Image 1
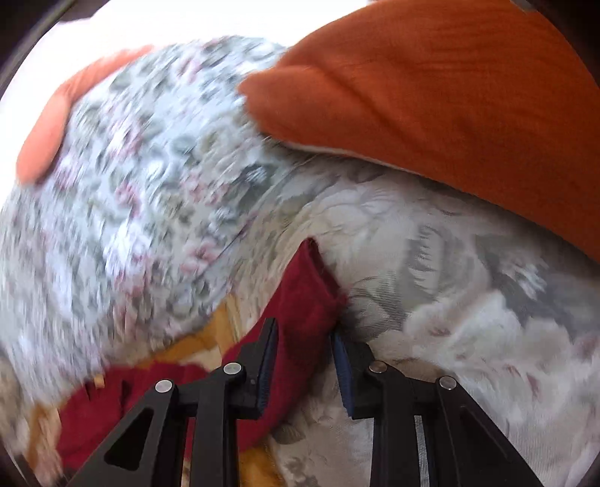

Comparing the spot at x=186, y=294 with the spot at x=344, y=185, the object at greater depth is the spot at x=186, y=294.
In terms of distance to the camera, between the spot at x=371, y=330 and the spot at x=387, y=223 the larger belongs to the spot at x=387, y=223.
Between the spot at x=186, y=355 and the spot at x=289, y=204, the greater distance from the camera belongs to the spot at x=186, y=355.
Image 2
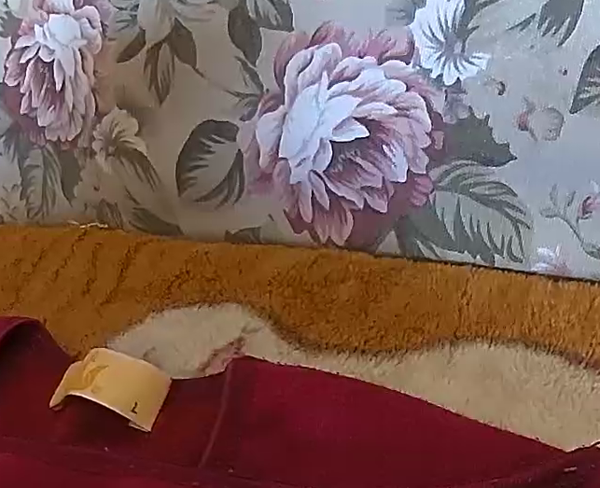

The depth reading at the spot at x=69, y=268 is 25.4 centimeters.
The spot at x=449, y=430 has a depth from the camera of 13.1 centimeters.
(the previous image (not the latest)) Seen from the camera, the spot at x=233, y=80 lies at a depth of 28.4 centimeters.
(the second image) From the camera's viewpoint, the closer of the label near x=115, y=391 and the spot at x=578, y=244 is the label near x=115, y=391.
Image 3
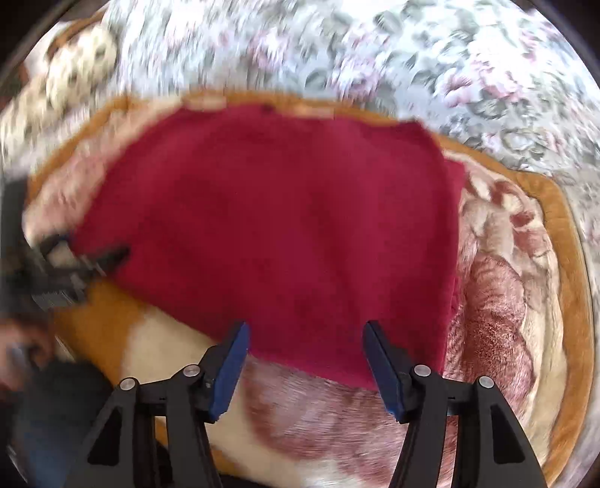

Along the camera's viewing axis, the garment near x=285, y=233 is 14.9 centimeters out.
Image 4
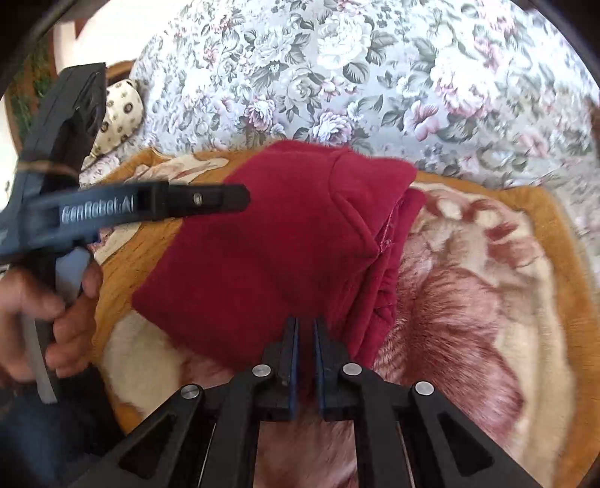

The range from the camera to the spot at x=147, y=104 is 48.1 centimeters.
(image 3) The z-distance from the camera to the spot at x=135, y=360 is 12.6 centimeters.
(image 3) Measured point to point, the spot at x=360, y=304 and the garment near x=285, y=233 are 6.5 centimeters apart.
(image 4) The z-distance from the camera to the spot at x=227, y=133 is 42.6 centimeters.
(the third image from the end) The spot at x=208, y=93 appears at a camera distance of 23.1 centimeters.
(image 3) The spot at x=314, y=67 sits 25.6 centimeters from the camera.
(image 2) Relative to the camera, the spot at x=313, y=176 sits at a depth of 22.7 centimeters.
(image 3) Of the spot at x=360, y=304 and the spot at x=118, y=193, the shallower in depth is the spot at x=360, y=304.
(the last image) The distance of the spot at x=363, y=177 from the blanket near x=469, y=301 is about 12.4 centimeters.
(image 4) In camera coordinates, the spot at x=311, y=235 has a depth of 13.6 centimeters.
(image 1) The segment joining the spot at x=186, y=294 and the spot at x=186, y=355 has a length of 9.9 centimeters.
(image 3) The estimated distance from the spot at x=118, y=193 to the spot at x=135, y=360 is 17.3 centimeters.
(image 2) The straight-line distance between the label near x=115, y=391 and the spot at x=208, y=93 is 12.6 centimeters.
